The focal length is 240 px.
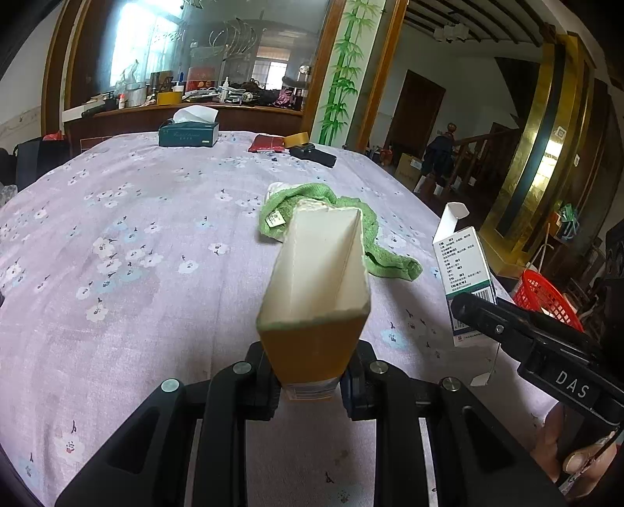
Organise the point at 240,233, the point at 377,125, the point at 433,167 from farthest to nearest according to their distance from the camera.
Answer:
1. the point at 377,125
2. the point at 433,167
3. the point at 240,233

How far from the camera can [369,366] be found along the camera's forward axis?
0.261ft

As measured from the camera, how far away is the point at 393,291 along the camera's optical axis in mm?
229

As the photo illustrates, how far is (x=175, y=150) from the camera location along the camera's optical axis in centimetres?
45.0

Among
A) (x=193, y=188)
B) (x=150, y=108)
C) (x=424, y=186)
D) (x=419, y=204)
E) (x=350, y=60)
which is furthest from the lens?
(x=424, y=186)

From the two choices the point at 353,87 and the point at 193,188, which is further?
the point at 353,87

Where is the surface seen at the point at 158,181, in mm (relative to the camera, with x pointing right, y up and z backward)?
(-245, 126, -316)

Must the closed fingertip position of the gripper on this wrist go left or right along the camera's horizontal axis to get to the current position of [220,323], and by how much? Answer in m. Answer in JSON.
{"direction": "left", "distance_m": 0.065}

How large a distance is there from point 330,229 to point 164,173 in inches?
15.74

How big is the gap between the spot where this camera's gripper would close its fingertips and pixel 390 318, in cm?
10.0

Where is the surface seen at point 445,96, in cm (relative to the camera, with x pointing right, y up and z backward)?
(278.5, 337.6, -351.7)

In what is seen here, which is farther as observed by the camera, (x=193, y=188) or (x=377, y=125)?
(x=377, y=125)

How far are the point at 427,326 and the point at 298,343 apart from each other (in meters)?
0.182

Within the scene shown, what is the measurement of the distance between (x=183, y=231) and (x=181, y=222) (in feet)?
0.068

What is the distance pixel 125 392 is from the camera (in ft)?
0.318

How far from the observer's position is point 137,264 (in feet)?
0.591

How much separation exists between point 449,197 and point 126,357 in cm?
335.2

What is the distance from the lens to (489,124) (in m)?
3.470

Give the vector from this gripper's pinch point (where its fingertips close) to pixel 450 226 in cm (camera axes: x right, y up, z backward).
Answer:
(10.9, 6.1, -3.3)

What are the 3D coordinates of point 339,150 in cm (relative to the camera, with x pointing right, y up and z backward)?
(9.3, 35.2, -71.9)

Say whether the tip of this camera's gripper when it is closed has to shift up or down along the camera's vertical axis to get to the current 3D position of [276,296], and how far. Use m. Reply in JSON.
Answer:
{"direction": "up", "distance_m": 0.025}

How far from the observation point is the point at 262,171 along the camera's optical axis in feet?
1.368

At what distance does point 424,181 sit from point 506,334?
3.436 metres

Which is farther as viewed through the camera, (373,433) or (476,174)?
(476,174)

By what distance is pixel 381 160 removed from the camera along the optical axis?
13.466 ft

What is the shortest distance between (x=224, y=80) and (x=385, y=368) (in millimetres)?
1136

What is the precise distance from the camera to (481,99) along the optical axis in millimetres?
3396
